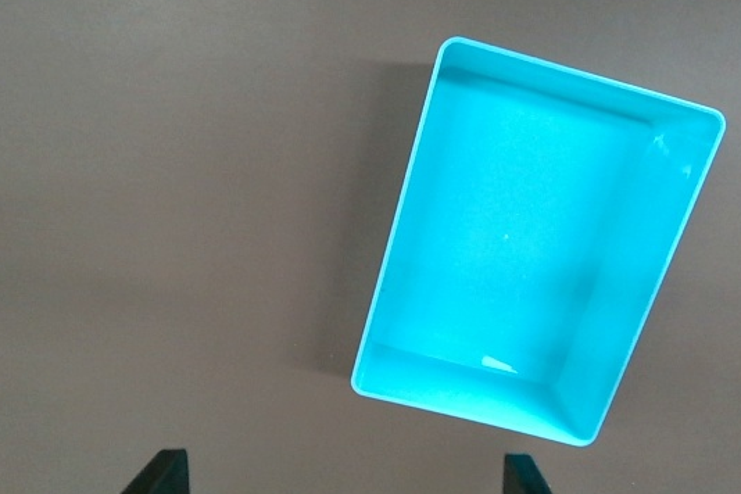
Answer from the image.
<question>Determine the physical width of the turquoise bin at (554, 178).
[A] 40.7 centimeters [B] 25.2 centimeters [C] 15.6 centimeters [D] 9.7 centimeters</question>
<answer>[B] 25.2 centimeters</answer>
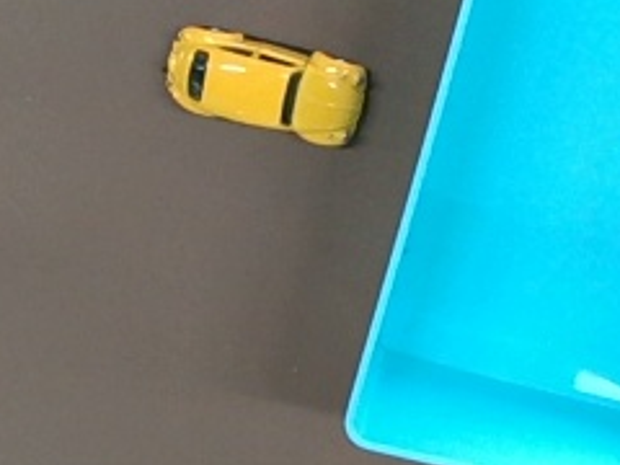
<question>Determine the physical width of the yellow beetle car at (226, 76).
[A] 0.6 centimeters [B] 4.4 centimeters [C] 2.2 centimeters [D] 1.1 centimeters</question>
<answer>[B] 4.4 centimeters</answer>
